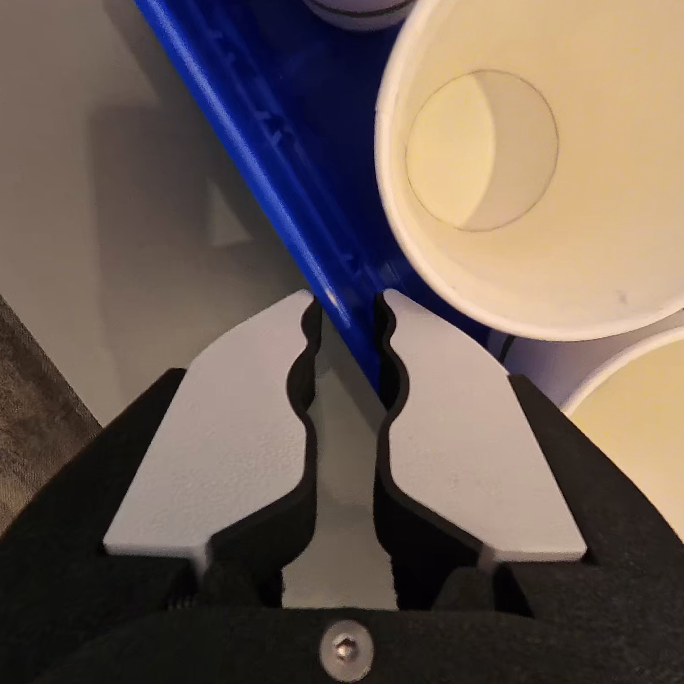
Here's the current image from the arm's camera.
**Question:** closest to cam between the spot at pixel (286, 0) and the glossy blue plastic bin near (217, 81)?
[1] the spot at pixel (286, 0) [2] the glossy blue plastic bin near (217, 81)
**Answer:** 2

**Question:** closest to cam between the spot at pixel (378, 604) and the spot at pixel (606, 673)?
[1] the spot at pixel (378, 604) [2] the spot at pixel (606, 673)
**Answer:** 2

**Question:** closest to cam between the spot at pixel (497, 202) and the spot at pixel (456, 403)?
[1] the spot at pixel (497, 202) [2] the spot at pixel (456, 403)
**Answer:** 2

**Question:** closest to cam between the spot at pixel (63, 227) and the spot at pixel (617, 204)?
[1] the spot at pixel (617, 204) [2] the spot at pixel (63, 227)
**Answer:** 1

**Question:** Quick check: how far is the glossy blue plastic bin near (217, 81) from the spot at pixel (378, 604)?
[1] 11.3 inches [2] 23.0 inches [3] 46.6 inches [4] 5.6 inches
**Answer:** 1

